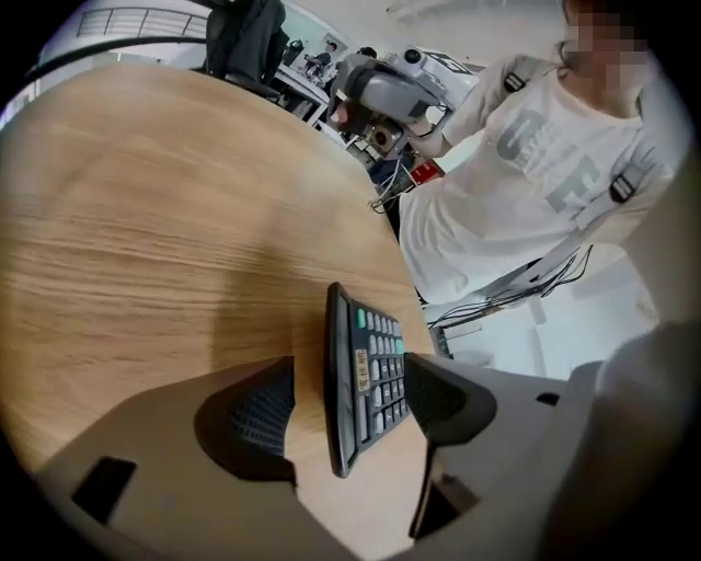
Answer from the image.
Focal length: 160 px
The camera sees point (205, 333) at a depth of 91 millimeters.
